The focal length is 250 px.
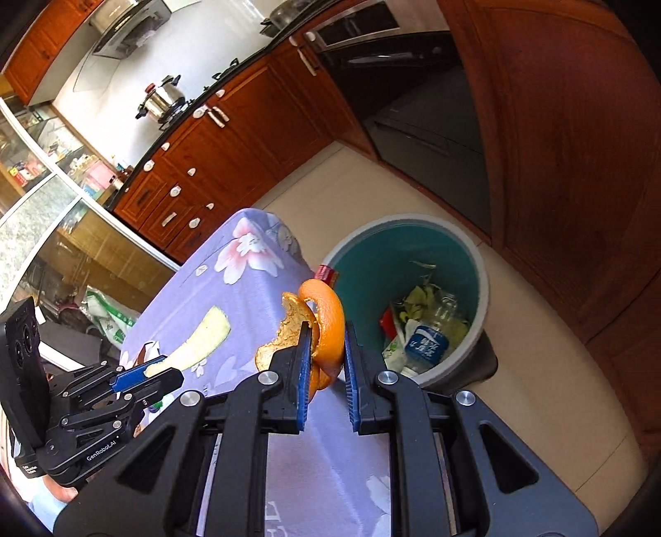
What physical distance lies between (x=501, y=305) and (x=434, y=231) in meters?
0.442

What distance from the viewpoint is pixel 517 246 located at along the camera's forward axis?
46.3 centimetres

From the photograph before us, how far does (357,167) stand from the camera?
1.223 m

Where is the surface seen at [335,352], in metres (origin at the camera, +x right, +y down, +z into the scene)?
(0.004, 0.035, 0.100)

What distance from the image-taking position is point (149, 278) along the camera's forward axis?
119.6 cm

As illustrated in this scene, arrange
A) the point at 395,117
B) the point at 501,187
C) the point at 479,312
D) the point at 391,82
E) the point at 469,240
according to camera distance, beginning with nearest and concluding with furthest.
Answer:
1. the point at 479,312
2. the point at 469,240
3. the point at 501,187
4. the point at 391,82
5. the point at 395,117

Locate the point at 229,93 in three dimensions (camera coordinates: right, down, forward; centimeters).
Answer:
(-48.7, -86.7, 98.8)

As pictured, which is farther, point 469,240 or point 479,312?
point 469,240

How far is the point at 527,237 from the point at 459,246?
0.280 metres

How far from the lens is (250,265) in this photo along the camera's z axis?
378 mm

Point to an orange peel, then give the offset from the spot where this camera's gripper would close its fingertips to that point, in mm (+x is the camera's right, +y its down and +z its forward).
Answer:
(326,326), offset (-1, -12, -29)

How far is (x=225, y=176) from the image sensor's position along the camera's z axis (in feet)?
4.185

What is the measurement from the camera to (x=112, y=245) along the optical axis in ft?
3.354

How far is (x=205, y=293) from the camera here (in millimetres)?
417

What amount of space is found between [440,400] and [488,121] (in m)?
0.417

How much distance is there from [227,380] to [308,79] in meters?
1.133

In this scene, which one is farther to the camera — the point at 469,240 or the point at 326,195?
the point at 326,195

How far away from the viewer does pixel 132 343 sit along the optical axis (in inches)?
20.37
